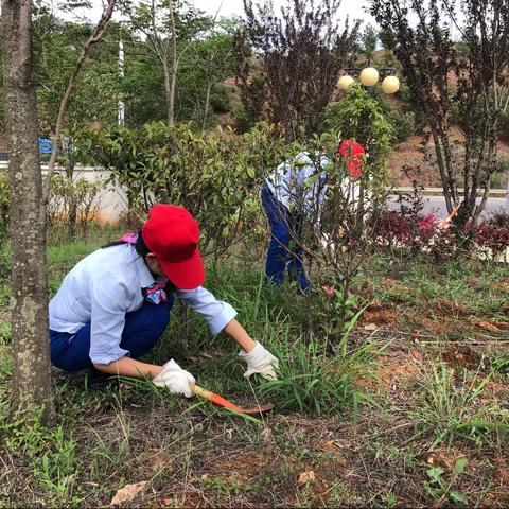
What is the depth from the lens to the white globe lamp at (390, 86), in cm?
868.8
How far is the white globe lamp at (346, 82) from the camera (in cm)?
760.2
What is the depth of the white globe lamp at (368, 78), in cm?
760.5
